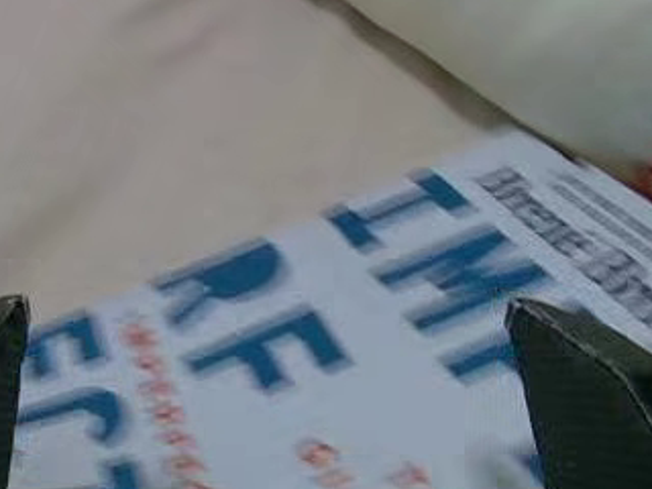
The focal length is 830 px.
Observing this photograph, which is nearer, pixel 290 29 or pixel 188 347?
pixel 188 347

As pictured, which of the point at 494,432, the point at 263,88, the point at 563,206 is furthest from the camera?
the point at 263,88

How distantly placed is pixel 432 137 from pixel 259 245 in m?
0.08

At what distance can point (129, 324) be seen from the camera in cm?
25.3

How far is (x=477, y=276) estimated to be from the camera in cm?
24.5

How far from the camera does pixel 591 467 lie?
0.10 meters

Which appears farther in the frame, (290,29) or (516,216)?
(290,29)

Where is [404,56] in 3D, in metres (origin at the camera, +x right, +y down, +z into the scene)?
(0.031, -0.077, 0.344)

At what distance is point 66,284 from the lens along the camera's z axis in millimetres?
281

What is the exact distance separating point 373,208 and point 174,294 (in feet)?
0.24

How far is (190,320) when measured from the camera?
250mm

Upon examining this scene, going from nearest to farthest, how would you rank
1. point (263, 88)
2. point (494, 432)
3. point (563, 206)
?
1. point (494, 432)
2. point (563, 206)
3. point (263, 88)

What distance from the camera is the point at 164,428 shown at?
0.713 feet

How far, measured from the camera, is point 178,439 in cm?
21.3

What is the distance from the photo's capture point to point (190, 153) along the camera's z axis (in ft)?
1.05

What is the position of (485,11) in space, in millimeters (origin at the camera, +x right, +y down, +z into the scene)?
(52, -77, 280)

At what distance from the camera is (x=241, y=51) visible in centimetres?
36.1

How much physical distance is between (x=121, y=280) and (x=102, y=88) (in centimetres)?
11.5

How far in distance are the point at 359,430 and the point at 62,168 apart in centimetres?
17.9

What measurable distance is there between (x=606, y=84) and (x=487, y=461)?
12.0 centimetres

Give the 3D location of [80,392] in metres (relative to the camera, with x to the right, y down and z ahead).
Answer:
(-0.071, 0.043, 0.233)

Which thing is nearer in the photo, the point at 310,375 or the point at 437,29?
the point at 310,375

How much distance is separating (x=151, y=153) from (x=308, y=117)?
0.209 ft
